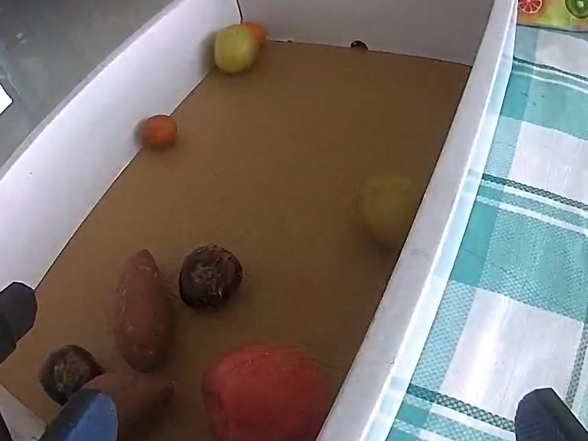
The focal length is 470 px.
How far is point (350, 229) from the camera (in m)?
0.329
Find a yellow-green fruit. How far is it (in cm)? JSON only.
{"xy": [235, 48], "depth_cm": 43.2}
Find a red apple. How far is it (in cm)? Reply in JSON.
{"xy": [264, 404], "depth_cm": 21.2}
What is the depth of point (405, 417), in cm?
25.7
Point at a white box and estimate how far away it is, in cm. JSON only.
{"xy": [430, 220], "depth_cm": 20.8}
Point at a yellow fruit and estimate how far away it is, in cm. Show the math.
Position in the image: (387, 208)
Opposite edges: (373, 240), (398, 176)
Span in pixels = sqrt((398 - 373)^2 + (240 - 176)^2) = 69 px
Physical span ≈ 4.3 cm
Distance = focal length * physical span / span in pixels = 470 * 4.3 / 69 = 29.3 cm
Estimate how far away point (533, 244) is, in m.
0.304
